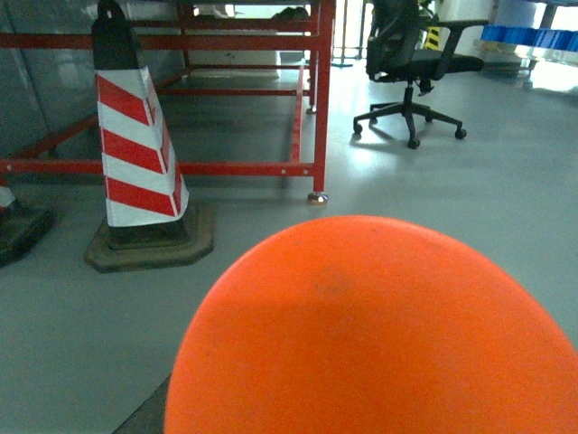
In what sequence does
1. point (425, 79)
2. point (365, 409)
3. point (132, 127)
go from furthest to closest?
point (425, 79) > point (132, 127) > point (365, 409)

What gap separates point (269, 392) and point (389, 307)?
0.096ft

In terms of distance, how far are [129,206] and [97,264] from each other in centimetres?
18.5

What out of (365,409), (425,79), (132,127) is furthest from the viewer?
(425,79)

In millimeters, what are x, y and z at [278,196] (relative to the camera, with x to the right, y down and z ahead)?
(-68, -115, 1451)

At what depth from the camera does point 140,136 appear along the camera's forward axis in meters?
0.967

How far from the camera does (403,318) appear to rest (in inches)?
2.89

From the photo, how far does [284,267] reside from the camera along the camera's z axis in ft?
0.285

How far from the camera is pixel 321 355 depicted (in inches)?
2.72

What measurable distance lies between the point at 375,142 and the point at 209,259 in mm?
1310

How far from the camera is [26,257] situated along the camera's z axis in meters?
1.096

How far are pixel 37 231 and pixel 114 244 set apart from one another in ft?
1.012

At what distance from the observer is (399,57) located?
1821 mm

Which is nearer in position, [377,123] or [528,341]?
[528,341]

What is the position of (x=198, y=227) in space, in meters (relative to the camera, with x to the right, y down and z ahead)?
(-0.315, 0.006, 1.181)

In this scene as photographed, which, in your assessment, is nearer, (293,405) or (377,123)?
(293,405)

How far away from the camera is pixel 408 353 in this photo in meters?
0.068

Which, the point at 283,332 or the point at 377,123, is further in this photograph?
the point at 377,123

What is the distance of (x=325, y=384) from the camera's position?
0.215 feet

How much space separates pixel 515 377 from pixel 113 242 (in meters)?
1.157

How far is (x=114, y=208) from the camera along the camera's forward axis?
102.8 cm

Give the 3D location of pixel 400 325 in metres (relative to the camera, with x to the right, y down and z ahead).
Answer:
(0.021, 0.020, 0.072)
